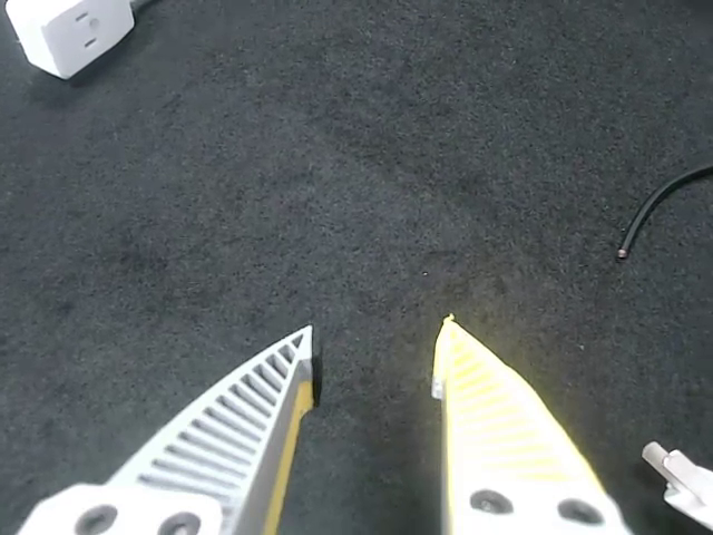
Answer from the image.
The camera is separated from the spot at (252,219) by 19.2 centimeters.
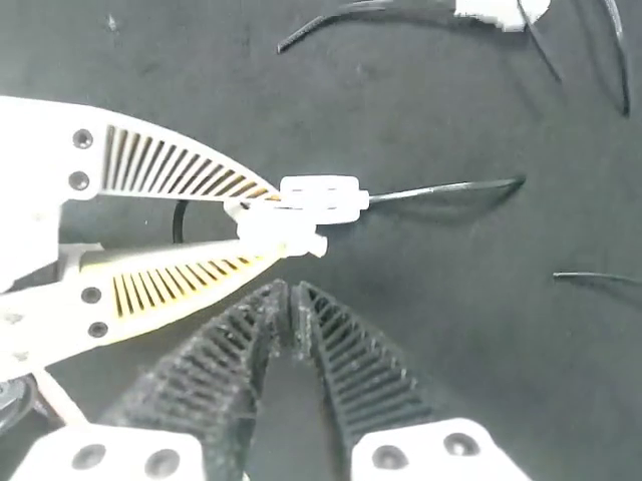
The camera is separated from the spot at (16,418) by 26.3 centimeters.
